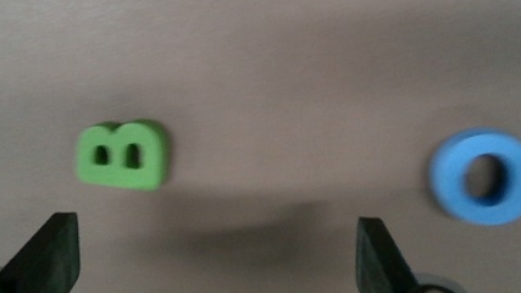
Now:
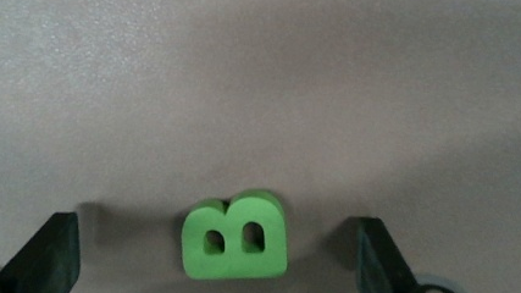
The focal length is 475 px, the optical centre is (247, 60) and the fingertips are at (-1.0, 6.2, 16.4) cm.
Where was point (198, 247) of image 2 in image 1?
[88, 157]
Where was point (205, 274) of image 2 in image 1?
[92, 179]
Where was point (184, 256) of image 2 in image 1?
[77, 163]
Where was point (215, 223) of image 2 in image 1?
[104, 140]
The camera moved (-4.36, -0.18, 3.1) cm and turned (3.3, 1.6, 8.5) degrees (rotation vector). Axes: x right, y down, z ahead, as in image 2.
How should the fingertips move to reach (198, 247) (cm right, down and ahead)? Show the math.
Same point in image 1: (88, 157)
Lens distortion: small
Without the rotation = (88, 157) rotated by (-3.3, -1.6, -8.5) degrees = (89, 211)
Parallax in x = 89 - 198 = -109 px
Pixels from centre = 89 - 247 = -158 px
Depth = (focal length · move right - pixels from centre · move ahead) / parallax = (475 · (-4.36) - (-158) · 3.1) / (-109) = (-2071 - (-489.8)) / (-109) = -1581.2 / (-109) = 14.5 cm
Right of the camera = (x - centre x) · depth / focal length = (198 - 247) · 14.5 / 475 = -1.5 cm
Down from the camera = (y - centre y) · depth / focal length = (247 - 60) · 14.5 / 475 = 5.7 cm
From the fingertips = (right, down, depth) - fingertips = (-1.5, 5.7, 14.5) - (-1.0, 6.2, 16.4) = (-0.5, -0.5, -1.9) cm
Between the fingers? yes
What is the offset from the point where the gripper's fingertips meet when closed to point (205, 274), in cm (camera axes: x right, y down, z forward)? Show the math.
Same point in image 1: (92, 179)
Lens distortion: small
Without the rotation = (92, 179) rotated by (-3.3, -1.6, -8.5) degrees = (96, 233)
Parallax in x = 96 - 205 = -109 px
Pixels from centre = 96 - 247 = -151 px
Depth = (focal length · move right - pixels from centre · move ahead) / parallax = (475 · (-4.36) - (-151) · 3.1) / (-109) = (-2071 - (-468.1)) / (-109) = -1602.9 / (-109) = 14.7 cm
Right of the camera = (x - centre x) · depth / focal length = (205 - 247) · 14.7 / 475 = -1.3 cm
Down from the camera = (y - centre y) · depth / focal length = (274 - 60) · 14.7 / 475 = 6.6 cm
From the fingertips = (right, down, depth) - fingertips = (-1.3, 6.6, 14.7) - (-1.0, 6.2, 16.4) = (-0.3, 0.4, -1.7) cm
Between the fingers? yes
